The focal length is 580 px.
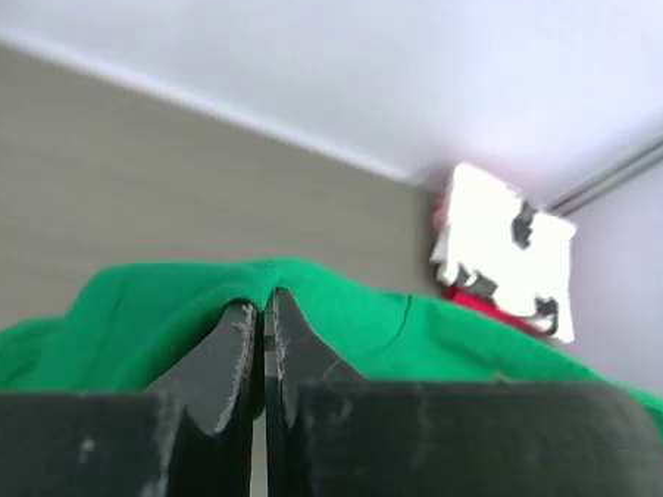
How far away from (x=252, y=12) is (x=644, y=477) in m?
0.757

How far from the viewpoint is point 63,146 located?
2.239 ft

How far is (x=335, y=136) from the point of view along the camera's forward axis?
927mm

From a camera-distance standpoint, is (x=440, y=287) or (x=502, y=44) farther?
(x=440, y=287)

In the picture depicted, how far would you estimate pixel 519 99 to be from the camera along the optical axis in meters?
0.895

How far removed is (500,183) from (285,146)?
41.6 cm

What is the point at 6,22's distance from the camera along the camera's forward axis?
0.682 metres

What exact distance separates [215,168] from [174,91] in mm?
131

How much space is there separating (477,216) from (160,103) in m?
0.526

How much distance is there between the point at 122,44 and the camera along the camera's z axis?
28.82 inches

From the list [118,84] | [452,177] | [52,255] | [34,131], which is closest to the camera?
[52,255]

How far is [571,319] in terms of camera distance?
42.39 inches

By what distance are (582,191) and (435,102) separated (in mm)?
387

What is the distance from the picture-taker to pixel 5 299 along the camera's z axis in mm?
561

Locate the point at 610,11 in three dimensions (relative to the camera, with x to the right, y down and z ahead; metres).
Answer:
(0.364, -0.311, 0.769)

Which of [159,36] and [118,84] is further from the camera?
[118,84]

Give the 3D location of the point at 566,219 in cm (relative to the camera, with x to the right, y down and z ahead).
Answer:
(44.3, -5.6, 113.3)

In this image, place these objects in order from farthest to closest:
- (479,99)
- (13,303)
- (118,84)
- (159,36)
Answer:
(479,99)
(118,84)
(159,36)
(13,303)

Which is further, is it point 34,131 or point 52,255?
point 34,131

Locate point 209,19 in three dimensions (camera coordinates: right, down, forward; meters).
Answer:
(-0.156, -0.293, 0.714)

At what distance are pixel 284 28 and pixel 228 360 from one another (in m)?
0.716

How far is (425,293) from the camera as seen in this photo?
0.920m

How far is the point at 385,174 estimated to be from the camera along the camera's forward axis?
3.317 feet
